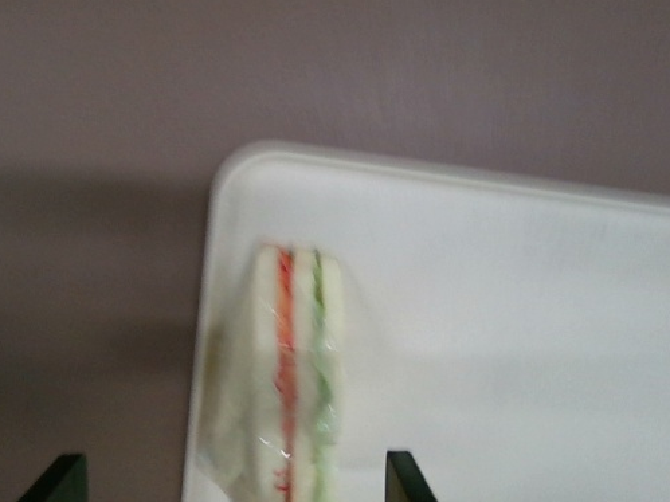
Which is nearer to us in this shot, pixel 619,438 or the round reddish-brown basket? not in the image
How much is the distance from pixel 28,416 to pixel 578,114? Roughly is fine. 35 centimetres
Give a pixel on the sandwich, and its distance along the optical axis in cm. 288,419, 23 centimetres
